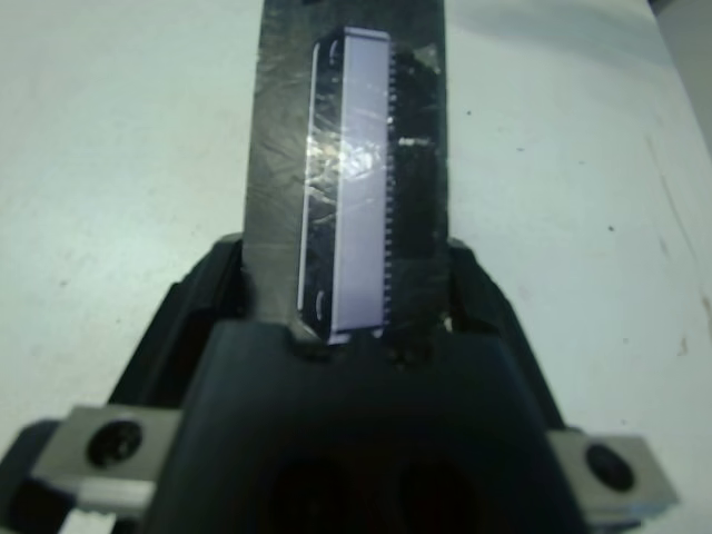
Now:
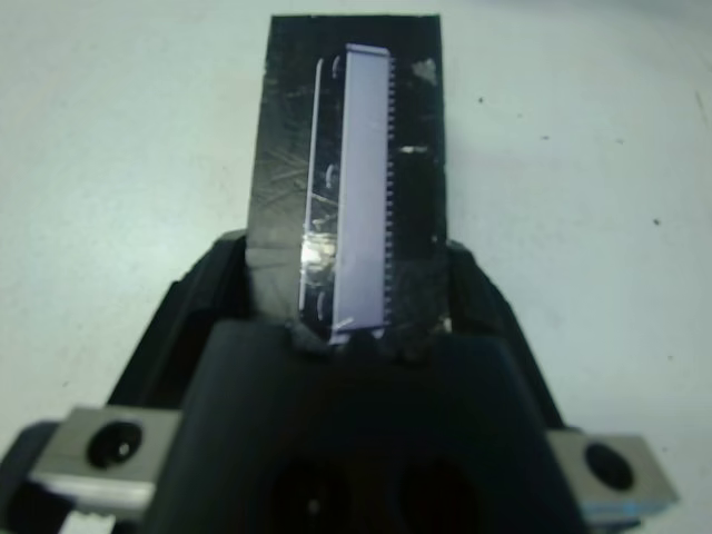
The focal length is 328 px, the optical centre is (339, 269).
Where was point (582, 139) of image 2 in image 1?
[546, 154]
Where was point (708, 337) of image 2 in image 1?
[650, 327]
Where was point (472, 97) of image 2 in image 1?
[462, 108]
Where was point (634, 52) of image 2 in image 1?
[593, 100]
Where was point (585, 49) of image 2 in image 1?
[553, 91]
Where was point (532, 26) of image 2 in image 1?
[512, 68]
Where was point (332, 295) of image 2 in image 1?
moved
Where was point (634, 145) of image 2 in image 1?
[588, 166]
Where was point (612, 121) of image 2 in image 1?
[571, 146]
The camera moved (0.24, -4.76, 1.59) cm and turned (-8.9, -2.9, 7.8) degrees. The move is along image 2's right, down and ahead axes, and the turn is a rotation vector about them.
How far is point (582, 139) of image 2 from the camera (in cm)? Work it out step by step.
Match in image 1: (546, 154)
Lens distortion: small
Corrected for the turn = (546, 154) rotated by (8.9, 2.9, -7.8) degrees = (564, 55)
Shift in y = 55 - 139 = -84 px
Pixels from centre = 55 - 269 = -214 px
Depth = (focal length × move down - pixels from centre × move ahead) / shift = (328 × (-4.76) - (-214) × 1.59) / (-84) = (-1561.28 - (-340.26)) / (-84) = -1221.02 / (-84) = 14.5 cm
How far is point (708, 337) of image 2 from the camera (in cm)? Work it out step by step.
Match in image 1: (650, 327)
Lens distortion: too large to triangulate
Depth ≈ 13.8 cm
